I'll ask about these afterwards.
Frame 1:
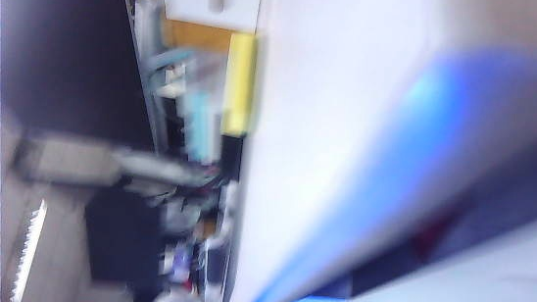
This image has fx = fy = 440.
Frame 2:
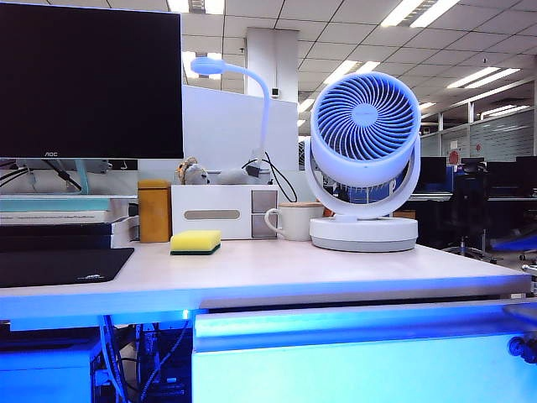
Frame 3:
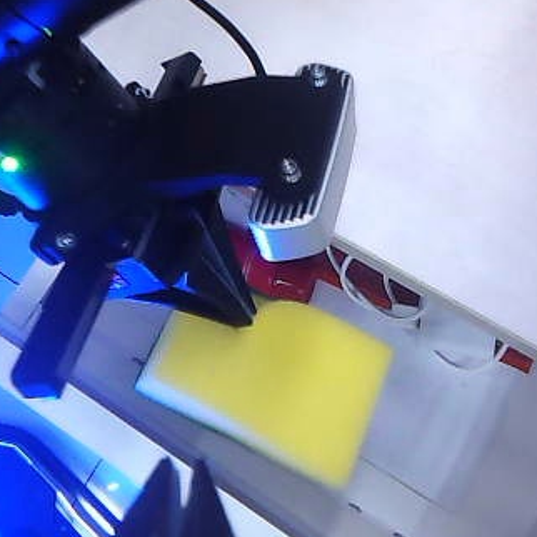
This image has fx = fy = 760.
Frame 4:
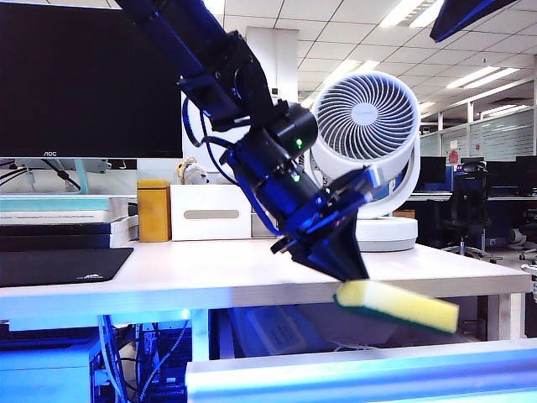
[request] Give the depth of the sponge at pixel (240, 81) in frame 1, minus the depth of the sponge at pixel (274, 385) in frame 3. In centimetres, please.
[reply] 16.6
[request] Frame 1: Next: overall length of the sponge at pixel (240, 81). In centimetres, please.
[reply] 11.8
